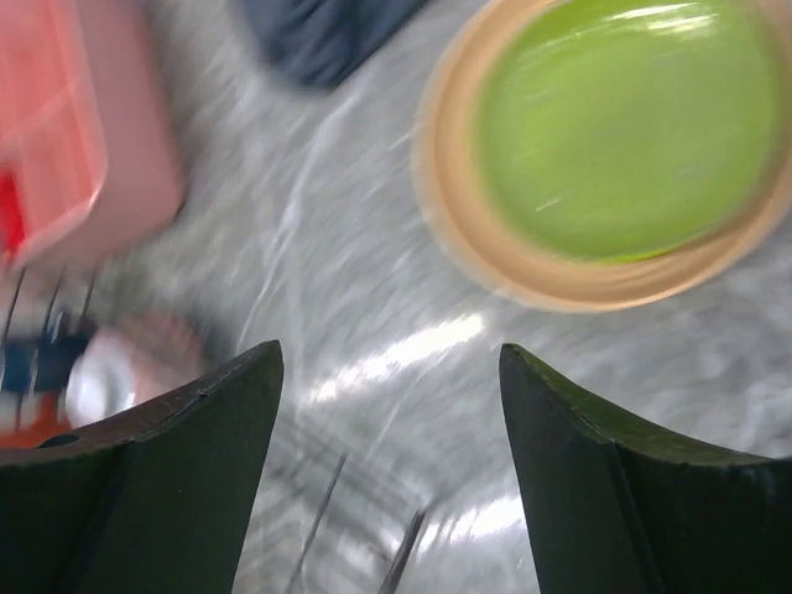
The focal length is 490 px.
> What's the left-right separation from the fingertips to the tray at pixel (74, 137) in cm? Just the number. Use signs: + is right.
-29.0
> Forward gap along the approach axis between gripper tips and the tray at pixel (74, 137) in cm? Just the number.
29.5
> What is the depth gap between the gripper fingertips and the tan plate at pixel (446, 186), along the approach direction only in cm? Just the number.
16.8
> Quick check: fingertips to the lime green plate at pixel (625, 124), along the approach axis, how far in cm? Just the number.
15.3
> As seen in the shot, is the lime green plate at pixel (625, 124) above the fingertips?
yes
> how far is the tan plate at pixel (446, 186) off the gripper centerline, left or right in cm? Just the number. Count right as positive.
2.9
